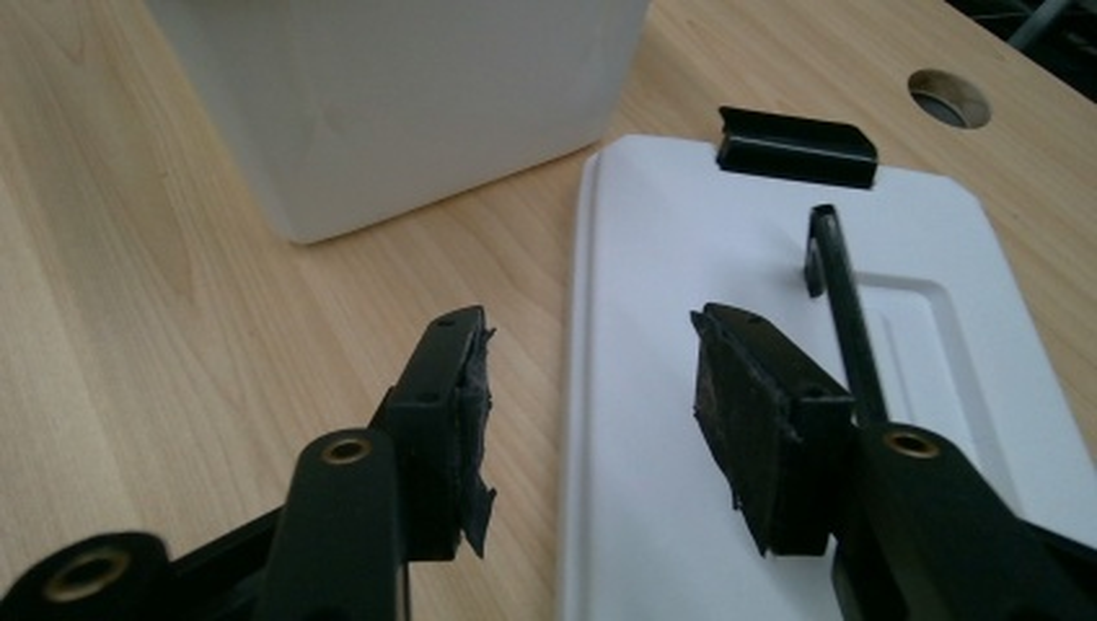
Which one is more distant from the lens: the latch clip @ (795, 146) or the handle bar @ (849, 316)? the latch clip
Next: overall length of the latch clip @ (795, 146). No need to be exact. 7 centimetres
